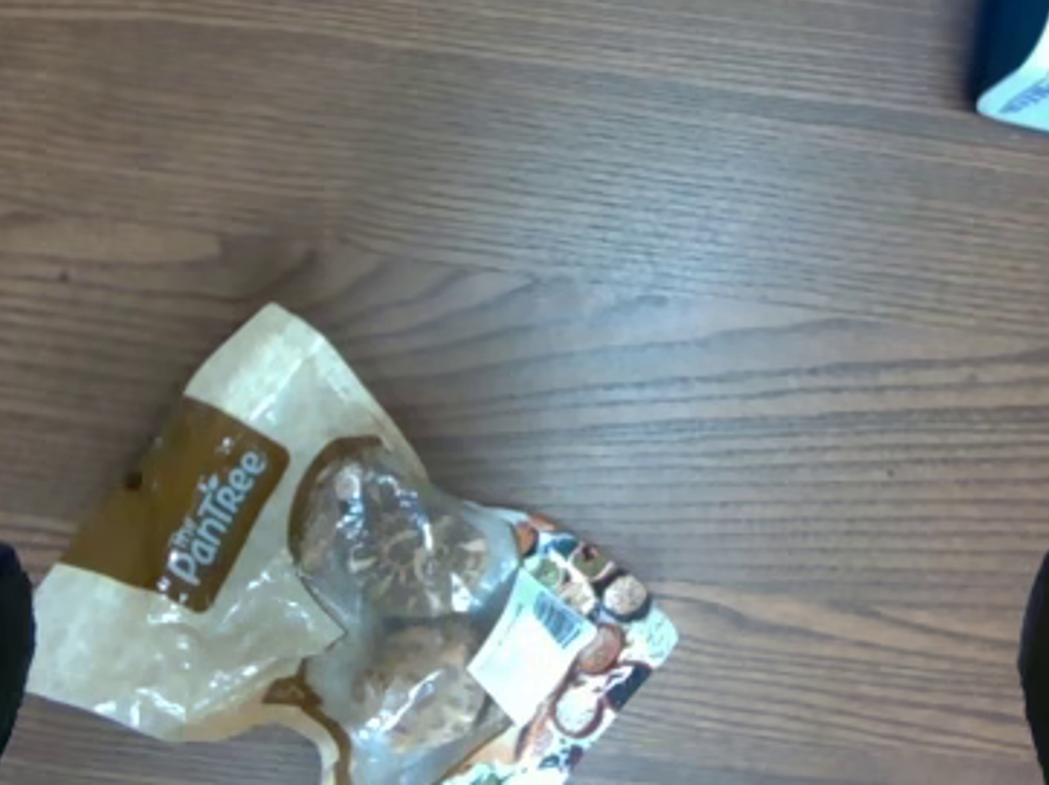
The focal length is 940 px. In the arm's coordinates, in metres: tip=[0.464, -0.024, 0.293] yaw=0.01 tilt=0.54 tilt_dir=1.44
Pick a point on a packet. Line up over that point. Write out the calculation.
Packet: at (288, 592)
Where the gripper would land: (454, 404)
Gap right in the image ≈ -0.062 m
Gap up in the image ≈ -0.068 m
Image right, in the arm's axes = (cos(yaw), sin(yaw)) = (cos(0.01), sin(0.01)) = (1.000, 0.010)
Image up, in the arm's axes = (-sin(yaw), cos(yaw)) = (-0.010, 1.000)
Move = gap right × image right + gap up × image up = -0.062 × (1.000, 0.010) + (-0.068) × (-0.010, 1.000) = (-0.061, -0.069) m
Goal = tip + move = (0.464, -0.024) + (-0.061, -0.069) = (0.403, -0.093) m
Length of the move = √((-0.061)² + (-0.069)²) = 0.092 m
Lined up before the move (within 0.02 m)? 0.092 ≥ 0.02, so no
